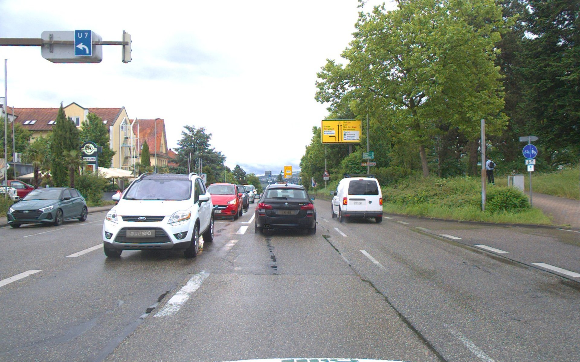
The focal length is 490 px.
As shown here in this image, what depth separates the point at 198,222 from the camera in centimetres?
1004

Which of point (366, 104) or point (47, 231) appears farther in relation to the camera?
point (366, 104)

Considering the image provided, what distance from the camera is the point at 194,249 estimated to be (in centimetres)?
984

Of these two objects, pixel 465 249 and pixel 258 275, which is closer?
pixel 258 275

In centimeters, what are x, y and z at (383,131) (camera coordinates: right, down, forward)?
(696, -347, 3841)

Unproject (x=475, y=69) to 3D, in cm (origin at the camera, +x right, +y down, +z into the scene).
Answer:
(982, -563, 2655)

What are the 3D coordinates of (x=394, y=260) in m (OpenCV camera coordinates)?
(1.98, 1.57, 9.66)

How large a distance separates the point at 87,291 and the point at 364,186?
44.8 feet

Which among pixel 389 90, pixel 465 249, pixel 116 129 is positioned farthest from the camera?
pixel 116 129

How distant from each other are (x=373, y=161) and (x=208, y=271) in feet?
100

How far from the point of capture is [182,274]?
8053 mm

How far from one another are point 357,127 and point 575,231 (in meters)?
28.1

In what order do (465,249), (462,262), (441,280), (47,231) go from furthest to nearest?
(47,231) → (465,249) → (462,262) → (441,280)

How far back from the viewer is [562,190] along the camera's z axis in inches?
1097

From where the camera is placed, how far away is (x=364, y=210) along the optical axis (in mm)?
19081

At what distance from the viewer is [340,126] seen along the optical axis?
142 feet

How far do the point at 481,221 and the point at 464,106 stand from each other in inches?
355

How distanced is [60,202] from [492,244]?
1559cm

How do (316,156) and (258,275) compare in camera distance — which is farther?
(316,156)

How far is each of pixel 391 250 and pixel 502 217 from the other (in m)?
10.5

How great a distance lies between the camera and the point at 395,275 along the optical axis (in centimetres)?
816

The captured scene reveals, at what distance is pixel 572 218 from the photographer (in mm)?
19354

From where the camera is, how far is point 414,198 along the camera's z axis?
82.2ft
